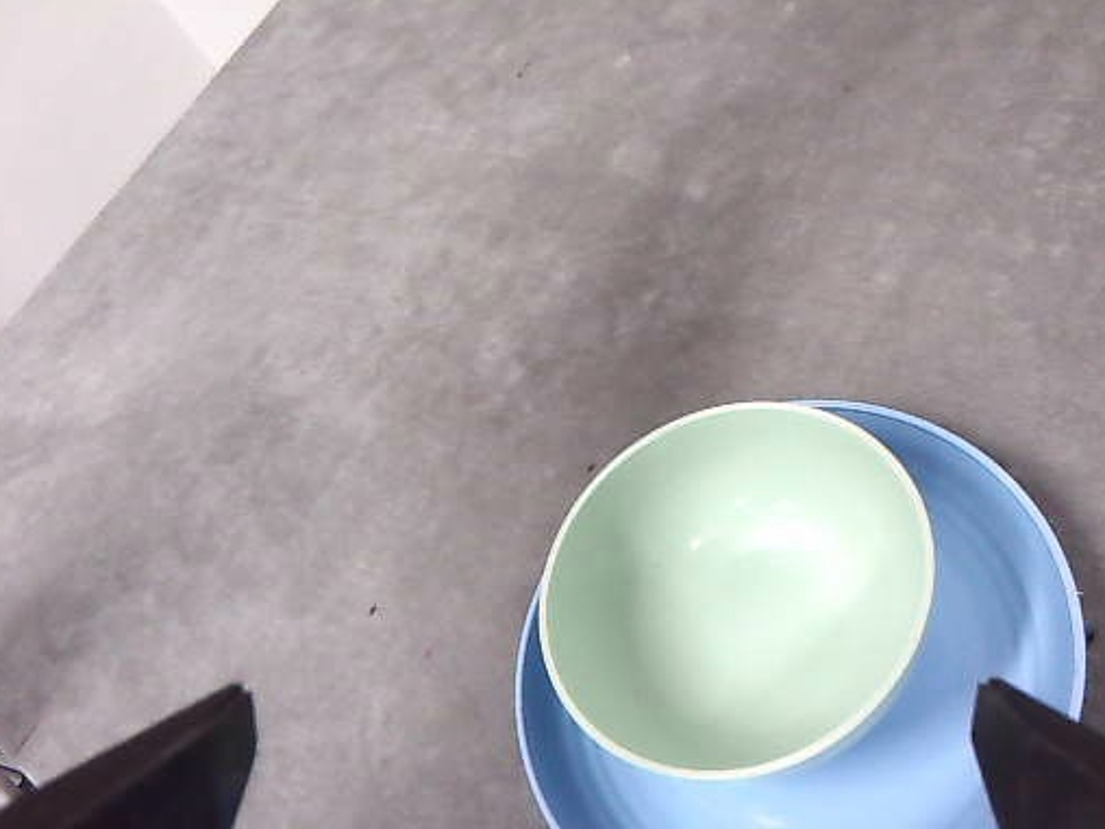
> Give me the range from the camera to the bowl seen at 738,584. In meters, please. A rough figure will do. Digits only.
0.38
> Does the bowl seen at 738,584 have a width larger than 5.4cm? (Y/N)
Y
